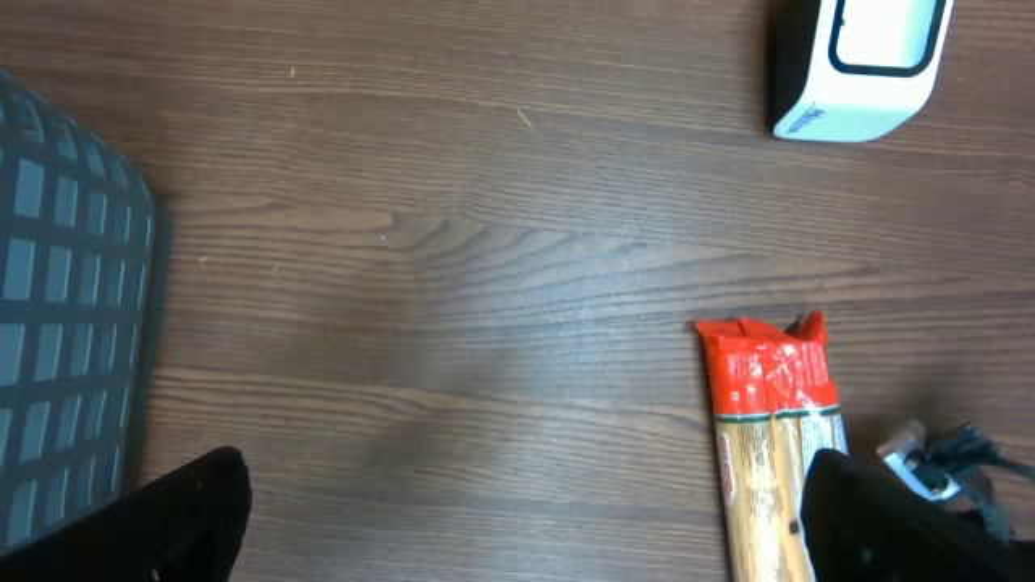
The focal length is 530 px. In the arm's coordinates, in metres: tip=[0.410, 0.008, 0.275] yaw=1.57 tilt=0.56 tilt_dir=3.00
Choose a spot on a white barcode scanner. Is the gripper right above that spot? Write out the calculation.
White barcode scanner: at (857, 47)
Going straight down, the gripper lands at: (483, 379)
Error right in the image ≈ 0.242 m
Error up in the image ≈ 0.223 m
Image right, in the arm's axes = (cos(yaw), sin(yaw)) = (cos(1.57), sin(1.57)) = (0.001, 1.000)
Image up, in the arm's axes = (-sin(yaw), cos(yaw)) = (-1.000, 0.001)
Move = error right * image right + error up * image up = 0.242 * (0.001, 1.000) + 0.223 * (-1.000, 0.001) = (-0.223, 0.242) m
Target = tip + move = (0.410, 0.008) + (-0.223, 0.242) = (0.187, 0.250) m
Length of the move = sqrt((-0.223)^2 + 0.242^2) = 0.329 m
Lined up (within 0.02 m)? 0.329 >= 0.02, so no
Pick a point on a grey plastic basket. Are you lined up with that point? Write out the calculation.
Grey plastic basket: at (84, 223)
Going straight down, the gripper lands at: (483, 379)
Error right in the image ≈ -0.213 m
Error up in the image ≈ 0.084 m
Image right, in the arm's axes = (cos(yaw), sin(yaw)) = (cos(1.57), sin(1.57)) = (0.001, 1.000)
Image up, in the arm's axes = (-sin(yaw), cos(yaw)) = (-1.000, 0.001)
Move = error right * image right + error up * image up = -0.213 * (0.001, 1.000) + 0.084 * (-1.000, 0.001) = (-0.084, -0.213) m
Target = tip + move = (0.410, 0.008) + (-0.084, -0.213) = (0.326, -0.205) m
Length of the move = sqrt((-0.084)^2 + (-0.213)^2) = 0.229 m
Lined up (within 0.02 m)? 0.229 >= 0.02, so no
